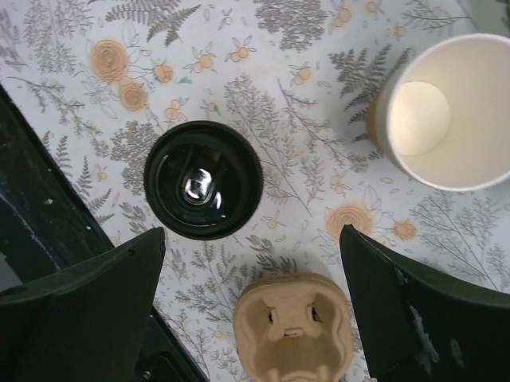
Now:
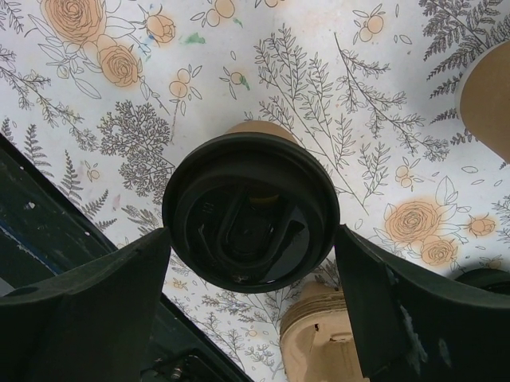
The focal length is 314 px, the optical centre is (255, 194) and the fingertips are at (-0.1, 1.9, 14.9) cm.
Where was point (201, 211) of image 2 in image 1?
[168, 167]
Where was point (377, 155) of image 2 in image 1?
[314, 166]
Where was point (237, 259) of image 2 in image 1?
[187, 202]
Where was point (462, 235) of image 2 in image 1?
[390, 238]
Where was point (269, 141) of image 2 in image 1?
[225, 130]
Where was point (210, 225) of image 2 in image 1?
[173, 175]
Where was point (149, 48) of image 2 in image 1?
[154, 86]
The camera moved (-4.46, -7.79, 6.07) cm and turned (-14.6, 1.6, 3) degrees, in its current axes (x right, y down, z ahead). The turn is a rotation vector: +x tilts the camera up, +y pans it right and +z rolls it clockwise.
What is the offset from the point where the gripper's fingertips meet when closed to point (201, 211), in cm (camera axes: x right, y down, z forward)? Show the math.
Same point in image 1: (168, 167)
Lens distortion: small
Corrected for the turn = (168, 167) rotated by (14.6, -1.6, -3) degrees = (150, 87)
Disparity in y = 87 - 211 = -124 px
Pixels from centre = 87 - 194 = -107 px
Depth = (focal length · move down - pixels from centre · move ahead) / disparity = (314 · (-7.79) - (-107) · 6.07) / (-124) = (-2446.06 - (-649.49)) / (-124) = -1796.57 / (-124) = 14.5 cm
Right of the camera = (x - centre x) · depth / focal length = (201 - 255) · 14.5 / 314 = -2.5 cm
Down from the camera = (y - centre y) · depth / focal length = (211 - 194) · 14.5 / 314 = 0.8 cm
From the fingertips = (right, down, depth) - fingertips = (-2.5, 0.8, 14.5) - (-0.1, 1.9, 14.9) = (-2.4, -1.1, -0.4) cm
Between the fingers? maybe
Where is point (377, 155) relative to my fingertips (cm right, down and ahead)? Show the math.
Same point in image 1: (314, 166)
Lens distortion: small
Corrected for the turn = (314, 166) rotated by (14.6, -1.6, -3) degrees = (304, 79)
Disparity in y = 79 - 155 = -76 px
Pixels from centre = 79 - 194 = -115 px
Depth = (focal length · move down - pixels from centre · move ahead) / disparity = (314 · (-7.79) - (-115) · 6.07) / (-76) = (-2446.06 - (-698.05)) / (-76) = -1748.01 / (-76) = 23.0 cm
Right of the camera = (x - centre x) · depth / focal length = (377 - 255) · 23.0 / 314 = 8.9 cm
Down from the camera = (y - centre y) · depth / focal length = (155 - 194) · 23.0 / 314 = -2.9 cm
From the fingertips = (right, down, depth) - fingertips = (8.9, -2.9, 23.0) - (-0.1, 1.9, 14.9) = (9.0, -4.8, 8.1) cm
Between the fingers? no
